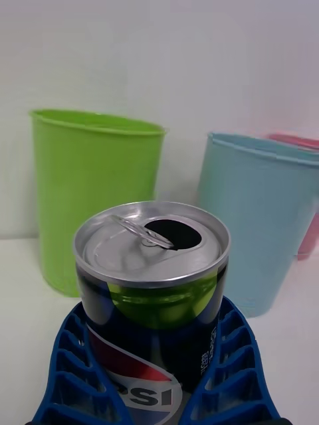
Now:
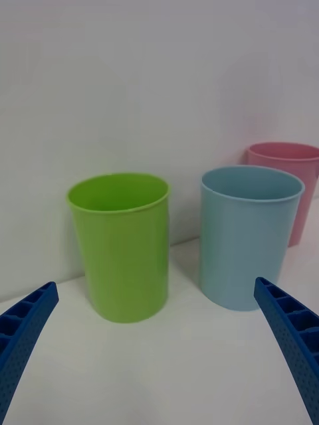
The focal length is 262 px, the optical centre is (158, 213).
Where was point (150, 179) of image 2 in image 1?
[147, 126]
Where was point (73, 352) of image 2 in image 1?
out of view
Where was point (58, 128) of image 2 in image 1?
[48, 37]
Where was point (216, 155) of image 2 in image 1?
[231, 133]
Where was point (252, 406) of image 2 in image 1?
out of view
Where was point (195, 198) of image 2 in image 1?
[197, 178]
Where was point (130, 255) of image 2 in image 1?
[96, 199]
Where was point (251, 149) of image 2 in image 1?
[273, 137]
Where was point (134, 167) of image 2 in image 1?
[133, 117]
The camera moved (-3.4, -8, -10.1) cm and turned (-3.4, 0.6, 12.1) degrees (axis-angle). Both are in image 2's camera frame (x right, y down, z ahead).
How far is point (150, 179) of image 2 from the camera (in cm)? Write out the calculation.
Match in image 1: (147, 126)
Lens distortion: small
With the camera's turn undone = (147, 126) rotated by (3.4, -0.6, -12.1) degrees = (124, 113)
Disparity in y = 113 − 179 = -66 px
Pixels from centre = 113 − 213 = -100 px
Depth = (focal length × move down − pixels from centre × move ahead) / disparity = (262 × (-8) − (-100) × (-10.1)) / (-66) = (-2096 − 1010) / (-66) = -3106 / (-66) = 47.1 cm
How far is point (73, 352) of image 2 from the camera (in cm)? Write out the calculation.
Match in image 1: out of view, so can't triangulate
Depth by eye ≈ 41.1 cm
